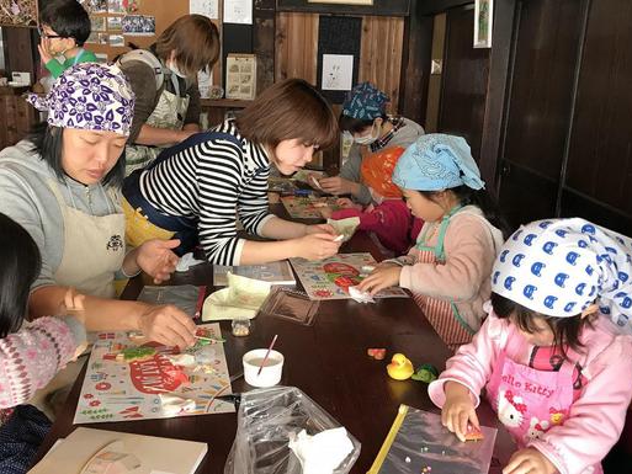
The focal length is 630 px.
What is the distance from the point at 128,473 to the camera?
3.72 feet

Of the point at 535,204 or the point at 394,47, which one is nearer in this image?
the point at 535,204

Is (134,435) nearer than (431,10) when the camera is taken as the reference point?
Yes

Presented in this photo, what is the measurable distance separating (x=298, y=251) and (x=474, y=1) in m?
2.66

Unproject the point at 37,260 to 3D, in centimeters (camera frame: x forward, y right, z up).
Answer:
(140, -62, -5)

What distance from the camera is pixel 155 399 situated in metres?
1.40

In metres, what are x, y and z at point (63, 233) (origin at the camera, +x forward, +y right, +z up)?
(1.84, -0.73, 0.01)

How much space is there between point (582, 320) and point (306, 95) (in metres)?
1.12

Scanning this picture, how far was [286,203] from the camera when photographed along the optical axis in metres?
3.41

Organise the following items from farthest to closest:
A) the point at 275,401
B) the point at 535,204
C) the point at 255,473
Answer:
1. the point at 535,204
2. the point at 275,401
3. the point at 255,473

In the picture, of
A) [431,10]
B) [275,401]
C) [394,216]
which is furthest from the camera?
[431,10]

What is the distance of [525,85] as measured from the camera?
12.4 ft

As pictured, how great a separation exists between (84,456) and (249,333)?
64cm

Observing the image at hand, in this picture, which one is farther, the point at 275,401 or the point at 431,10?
the point at 431,10

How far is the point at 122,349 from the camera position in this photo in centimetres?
162

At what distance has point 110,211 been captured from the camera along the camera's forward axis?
2032mm

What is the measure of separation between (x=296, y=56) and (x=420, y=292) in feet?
12.7

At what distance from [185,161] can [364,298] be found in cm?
80

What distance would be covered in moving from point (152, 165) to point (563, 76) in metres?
2.14

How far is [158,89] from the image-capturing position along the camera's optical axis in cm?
342

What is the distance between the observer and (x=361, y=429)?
1.33 meters

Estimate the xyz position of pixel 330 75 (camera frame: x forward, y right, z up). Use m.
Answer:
(5.57, 0.13, 1.42)

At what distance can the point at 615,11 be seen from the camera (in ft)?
9.02
